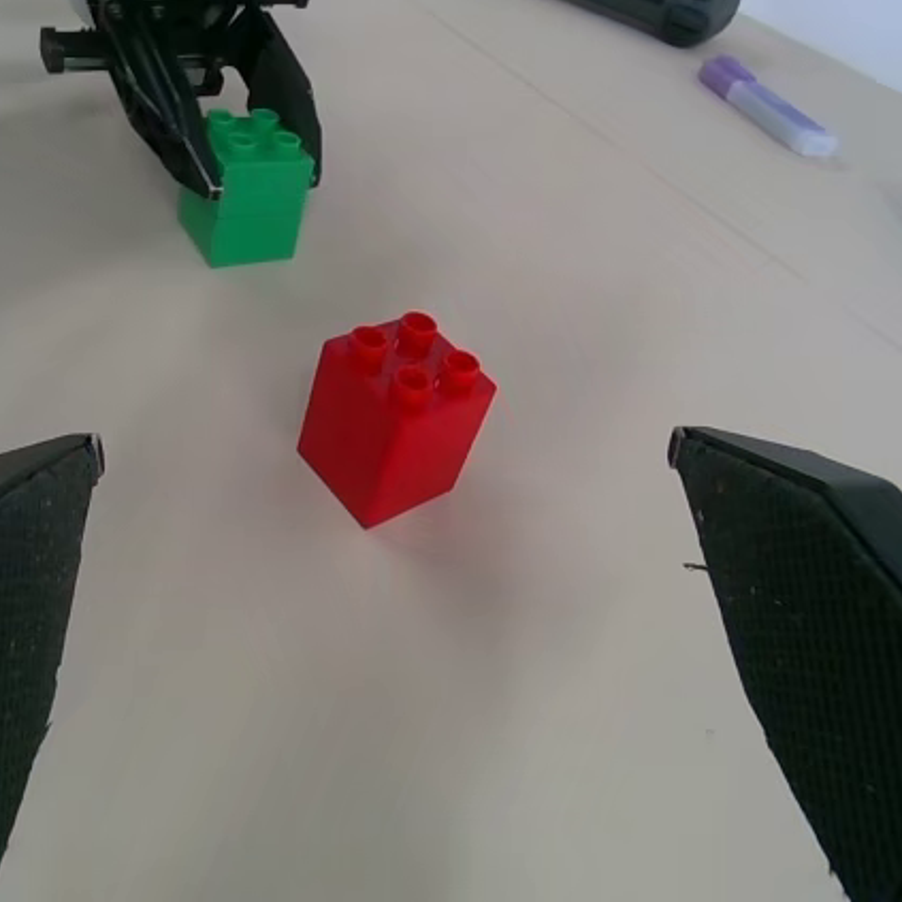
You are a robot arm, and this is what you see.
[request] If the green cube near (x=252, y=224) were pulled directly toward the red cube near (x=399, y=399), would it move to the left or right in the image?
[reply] right
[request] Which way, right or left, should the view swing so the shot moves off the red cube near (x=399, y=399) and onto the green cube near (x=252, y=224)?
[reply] left
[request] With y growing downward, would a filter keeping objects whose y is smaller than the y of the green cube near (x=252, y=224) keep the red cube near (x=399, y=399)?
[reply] no
